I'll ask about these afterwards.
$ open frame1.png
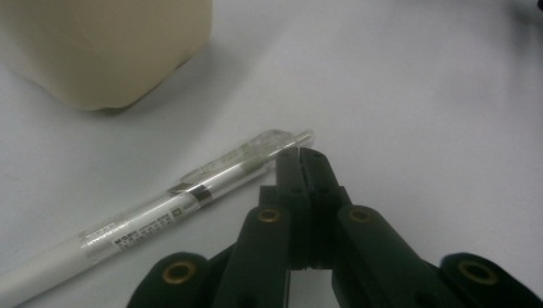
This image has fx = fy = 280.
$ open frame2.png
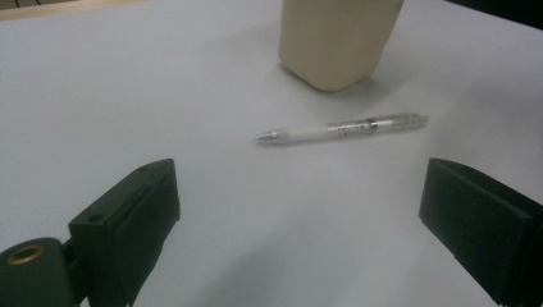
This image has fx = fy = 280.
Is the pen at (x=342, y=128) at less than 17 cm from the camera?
No
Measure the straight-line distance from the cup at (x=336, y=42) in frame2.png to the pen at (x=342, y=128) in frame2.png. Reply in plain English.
6.8 cm
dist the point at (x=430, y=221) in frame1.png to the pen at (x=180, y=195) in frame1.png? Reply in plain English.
It's about 11.1 cm.
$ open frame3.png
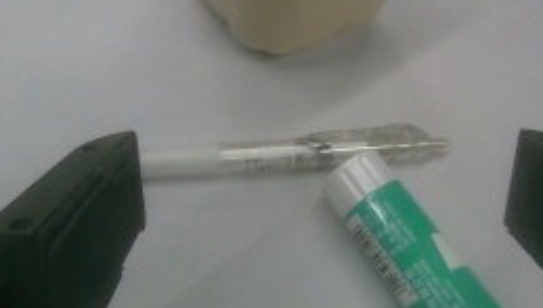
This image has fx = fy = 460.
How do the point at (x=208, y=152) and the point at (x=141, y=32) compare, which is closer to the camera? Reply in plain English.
Closer: the point at (x=208, y=152)
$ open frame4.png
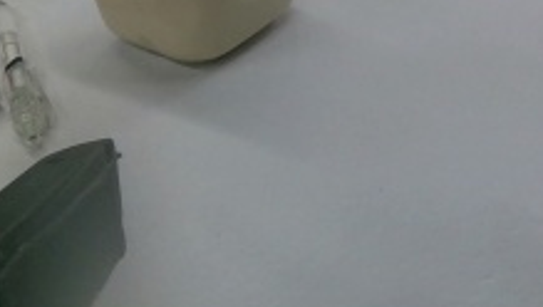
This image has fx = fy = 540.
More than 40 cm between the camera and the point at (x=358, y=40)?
No
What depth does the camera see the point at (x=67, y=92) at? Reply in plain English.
Somewhere near 25.2 cm.
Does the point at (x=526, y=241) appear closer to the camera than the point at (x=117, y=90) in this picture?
Yes
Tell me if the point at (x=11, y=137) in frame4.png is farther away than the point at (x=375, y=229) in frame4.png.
Yes
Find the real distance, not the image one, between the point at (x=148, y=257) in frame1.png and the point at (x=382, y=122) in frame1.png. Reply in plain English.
Estimated: 12.8 cm.
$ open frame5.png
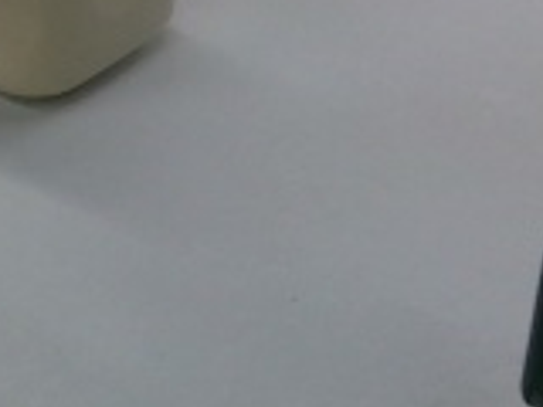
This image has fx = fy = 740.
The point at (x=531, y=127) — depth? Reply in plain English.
24.1 cm from the camera.
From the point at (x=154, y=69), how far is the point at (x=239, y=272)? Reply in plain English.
~10.0 cm
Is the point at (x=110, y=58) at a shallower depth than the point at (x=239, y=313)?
No
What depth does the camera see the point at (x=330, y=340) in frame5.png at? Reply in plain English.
Looks like 17.1 cm.
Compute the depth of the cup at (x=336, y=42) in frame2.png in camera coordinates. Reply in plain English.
It's about 21.7 cm away.
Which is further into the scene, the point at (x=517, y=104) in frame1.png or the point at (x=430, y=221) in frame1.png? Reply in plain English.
The point at (x=517, y=104) in frame1.png is further.
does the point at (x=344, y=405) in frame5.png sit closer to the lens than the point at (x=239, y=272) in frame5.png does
Yes
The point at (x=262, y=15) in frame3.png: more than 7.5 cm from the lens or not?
Yes
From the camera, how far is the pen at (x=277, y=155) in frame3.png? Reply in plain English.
Its depth is about 17.4 cm.
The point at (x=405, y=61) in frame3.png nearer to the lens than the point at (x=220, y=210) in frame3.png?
No
